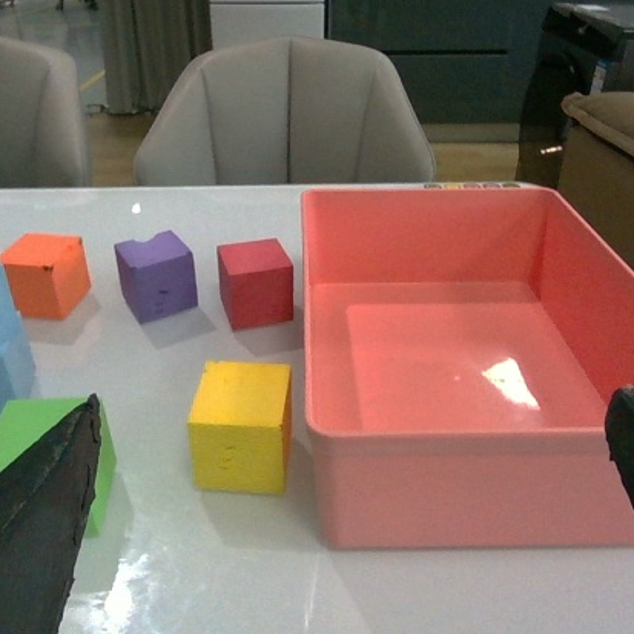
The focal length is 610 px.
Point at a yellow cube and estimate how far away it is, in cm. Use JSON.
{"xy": [243, 424], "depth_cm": 37.7}
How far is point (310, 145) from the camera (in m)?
1.045
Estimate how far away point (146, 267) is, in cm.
55.5
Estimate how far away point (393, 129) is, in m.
0.981
